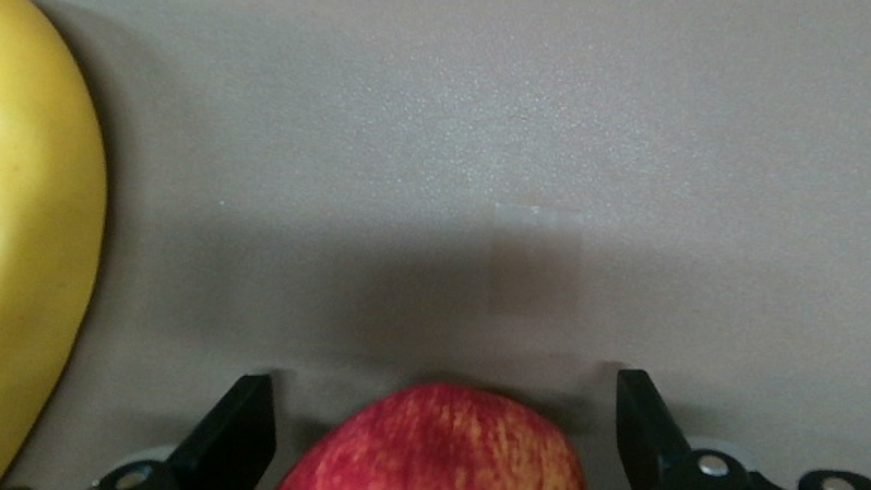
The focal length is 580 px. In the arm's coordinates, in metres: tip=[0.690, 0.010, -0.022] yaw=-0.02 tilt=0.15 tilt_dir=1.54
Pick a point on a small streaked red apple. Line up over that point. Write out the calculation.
Small streaked red apple: pixel (433, 460)
Where the gripper would land: (448, 386)
Gap right in the picture ≈ 0.000 m
Gap up in the picture ≈ 0.002 m
Picture right, in the arm's axes = (cos(yaw), sin(yaw)) = (cos(-0.02), sin(-0.02)) = (1.000, -0.020)
Picture up, in the arm's axes = (-sin(yaw), cos(yaw)) = (0.020, 1.000)
Move = gap right × picture right + gap up × picture up = 0.000 × (1.000, -0.020) + 0.002 × (0.020, 1.000) = (0.000, 0.002) m
Target = tip + move = (0.690, 0.010) + (0.000, 0.002) = (0.690, 0.012) m
Distance to move = √(0.000² + 0.002²) = 0.002 m
Lined up before the move (within 0.02 m)? 0.002 < 0.02, so yes
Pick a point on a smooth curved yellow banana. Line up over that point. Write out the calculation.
Smooth curved yellow banana: pixel (45, 235)
Where the gripper would land: (448, 386)
Gap right in the picture ≈ -0.089 m
Gap up in the picture ≈ 0.046 m
Picture right, in the arm's axes = (cos(yaw), sin(yaw)) = (cos(-0.02), sin(-0.02)) = (1.000, -0.020)
Picture up, in the arm's axes = (-sin(yaw), cos(yaw)) = (0.020, 1.000)
Move = gap right × picture right + gap up × picture up = -0.089 × (1.000, -0.020) + 0.046 × (0.020, 1.000) = (-0.088, 0.048) m
Target = tip + move = (0.690, 0.010) + (-0.088, 0.048) = (0.602, 0.058) m
Distance to move = √((-0.088)² + 0.048²) = 0.100 m
Lined up before the move (within 0.02 m)? 0.100 ≥ 0.02, so no
